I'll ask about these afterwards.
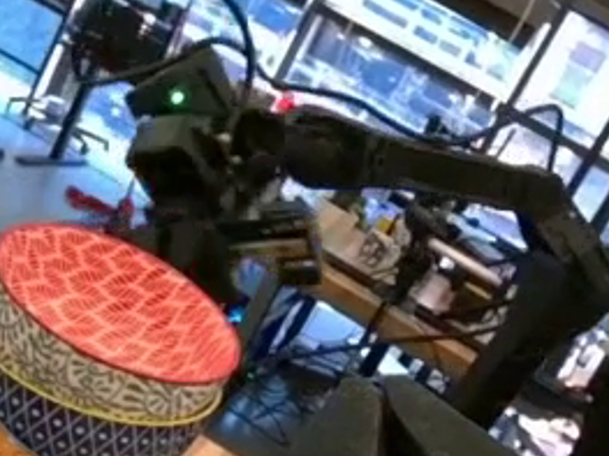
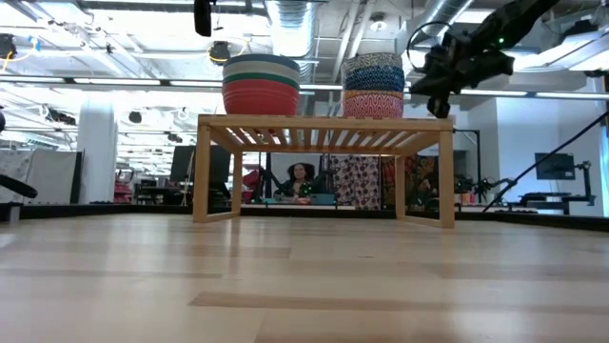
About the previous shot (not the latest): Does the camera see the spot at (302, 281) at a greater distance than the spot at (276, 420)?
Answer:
no
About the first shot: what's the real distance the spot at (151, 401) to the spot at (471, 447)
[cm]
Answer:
23.6 centimeters
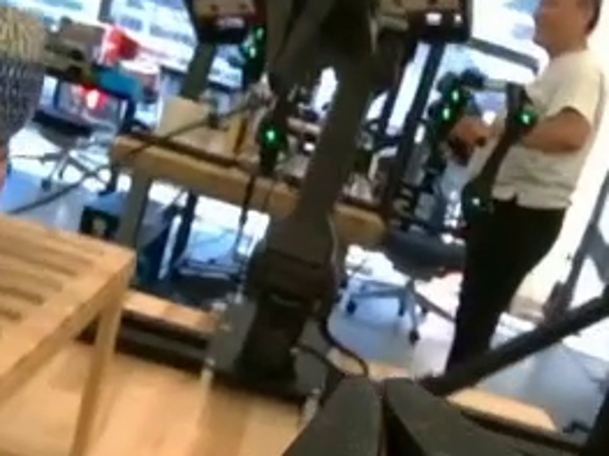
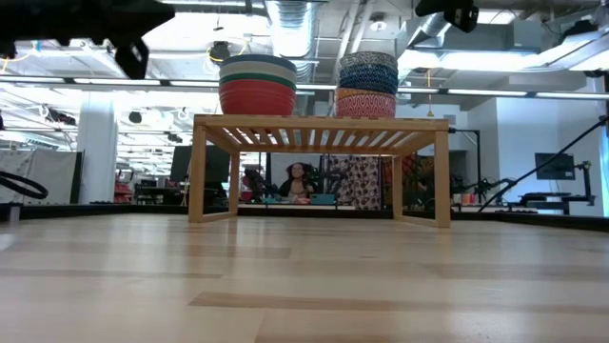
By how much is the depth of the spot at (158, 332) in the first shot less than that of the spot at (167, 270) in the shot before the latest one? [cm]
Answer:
293.1 centimeters
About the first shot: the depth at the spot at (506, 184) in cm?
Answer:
61.9 centimeters
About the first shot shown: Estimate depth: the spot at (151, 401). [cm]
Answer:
29.6 centimeters
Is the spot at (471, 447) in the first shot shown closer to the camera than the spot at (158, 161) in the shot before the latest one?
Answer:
yes
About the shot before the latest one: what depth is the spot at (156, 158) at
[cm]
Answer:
209.7 centimeters
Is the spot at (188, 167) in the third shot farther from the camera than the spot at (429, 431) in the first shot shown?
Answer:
yes
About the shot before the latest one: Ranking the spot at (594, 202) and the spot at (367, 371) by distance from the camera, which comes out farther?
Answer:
the spot at (594, 202)
